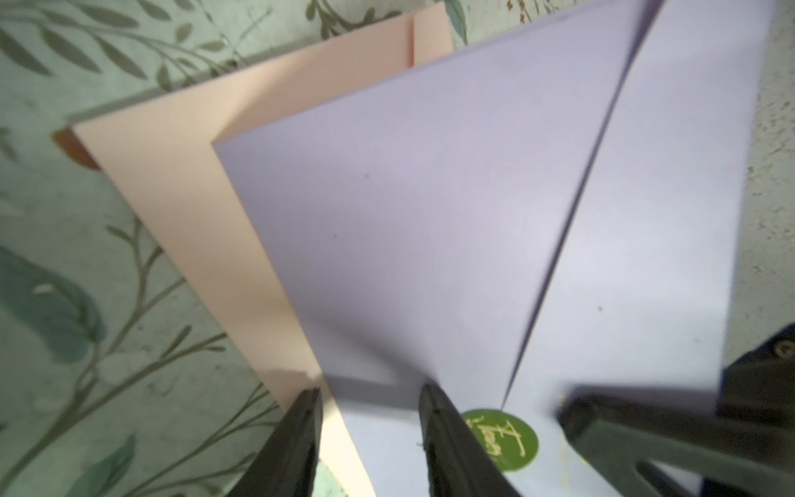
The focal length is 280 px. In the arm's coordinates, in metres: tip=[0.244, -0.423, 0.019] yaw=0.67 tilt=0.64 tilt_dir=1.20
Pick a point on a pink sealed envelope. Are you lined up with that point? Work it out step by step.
Pink sealed envelope: at (172, 194)
Going straight down, the gripper lands at: (378, 403)
Error right in the picture ~ -0.051 m
Error up in the picture ~ 0.066 m
Picture right, in the arm's axes = (cos(yaw), sin(yaw)) = (cos(0.67), sin(0.67)) = (0.784, 0.621)
Picture up, in the arm's axes = (-sin(yaw), cos(yaw)) = (-0.621, 0.784)
Move = error right * picture right + error up * picture up = -0.051 * (0.784, 0.621) + 0.066 * (-0.621, 0.784) = (-0.081, 0.020) m
Goal = tip + move = (0.244, -0.423) + (-0.081, 0.020) = (0.163, -0.403) m
Length of the move = sqrt((-0.081)**2 + 0.020**2) = 0.083 m
Lined up (within 0.02 m)? 0.083 >= 0.02, so no
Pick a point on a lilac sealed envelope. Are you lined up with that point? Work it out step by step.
Lilac sealed envelope: at (430, 215)
Going straight down, the gripper lands at: (378, 403)
Error right in the picture ~ 0.003 m
Error up in the picture ~ 0.062 m
Picture right, in the arm's axes = (cos(yaw), sin(yaw)) = (cos(0.67), sin(0.67)) = (0.784, 0.621)
Picture up, in the arm's axes = (-sin(yaw), cos(yaw)) = (-0.621, 0.784)
Move = error right * picture right + error up * picture up = 0.003 * (0.784, 0.621) + 0.062 * (-0.621, 0.784) = (-0.036, 0.050) m
Goal = tip + move = (0.244, -0.423) + (-0.036, 0.050) = (0.208, -0.373) m
Length of the move = sqrt((-0.036)**2 + 0.050**2) = 0.062 m
Lined up (within 0.02 m)? 0.062 >= 0.02, so no
